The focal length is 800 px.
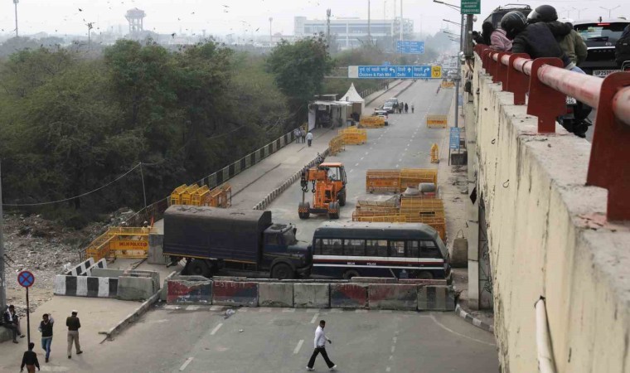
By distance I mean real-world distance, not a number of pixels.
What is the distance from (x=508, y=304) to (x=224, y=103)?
45348mm

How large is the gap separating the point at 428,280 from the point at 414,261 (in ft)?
4.21

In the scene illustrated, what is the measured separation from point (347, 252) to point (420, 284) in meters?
2.91

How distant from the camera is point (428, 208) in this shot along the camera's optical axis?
3269cm

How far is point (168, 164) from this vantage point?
1740 inches

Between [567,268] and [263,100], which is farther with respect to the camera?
[263,100]

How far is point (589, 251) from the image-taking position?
8.24 ft

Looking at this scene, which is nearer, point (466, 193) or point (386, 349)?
point (386, 349)

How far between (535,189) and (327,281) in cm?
2002

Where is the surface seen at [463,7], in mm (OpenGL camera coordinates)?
(6170, 7408, -33344)

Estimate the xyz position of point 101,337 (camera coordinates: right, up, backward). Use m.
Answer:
(-5.39, -3.82, -20.30)

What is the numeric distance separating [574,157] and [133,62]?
41.6 meters

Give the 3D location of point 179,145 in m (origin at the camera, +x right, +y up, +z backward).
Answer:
(-8.14, 2.46, -48.28)

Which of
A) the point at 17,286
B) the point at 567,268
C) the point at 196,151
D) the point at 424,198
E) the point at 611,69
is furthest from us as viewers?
the point at 196,151

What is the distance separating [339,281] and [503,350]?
1758 cm

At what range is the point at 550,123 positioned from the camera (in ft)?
16.9

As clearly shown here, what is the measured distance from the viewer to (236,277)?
81.0 ft

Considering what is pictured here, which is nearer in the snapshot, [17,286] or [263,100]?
[17,286]

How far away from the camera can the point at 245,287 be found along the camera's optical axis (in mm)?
23219

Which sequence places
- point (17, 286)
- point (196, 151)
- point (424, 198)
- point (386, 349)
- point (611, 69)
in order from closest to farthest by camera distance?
point (611, 69)
point (386, 349)
point (17, 286)
point (424, 198)
point (196, 151)

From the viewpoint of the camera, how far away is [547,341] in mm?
3250

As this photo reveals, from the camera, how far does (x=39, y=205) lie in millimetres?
37875

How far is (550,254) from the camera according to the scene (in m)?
3.48
